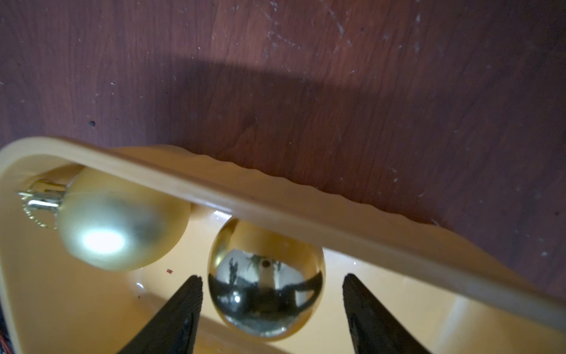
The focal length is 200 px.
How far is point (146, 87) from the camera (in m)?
0.12
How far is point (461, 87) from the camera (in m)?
0.09
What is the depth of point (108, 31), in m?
0.11
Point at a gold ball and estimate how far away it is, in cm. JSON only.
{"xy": [266, 269], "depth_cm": 8.0}
